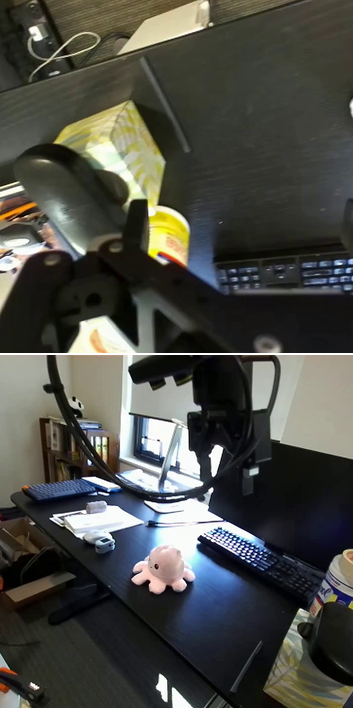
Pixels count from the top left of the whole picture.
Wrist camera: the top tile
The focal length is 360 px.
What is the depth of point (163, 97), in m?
0.499
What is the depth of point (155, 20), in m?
1.037
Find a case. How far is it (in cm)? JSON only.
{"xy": [65, 191], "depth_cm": 39.4}
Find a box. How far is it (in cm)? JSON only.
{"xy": [138, 147], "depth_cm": 47.3}
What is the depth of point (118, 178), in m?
0.425
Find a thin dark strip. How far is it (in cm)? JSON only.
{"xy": [165, 106], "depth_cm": 50.6}
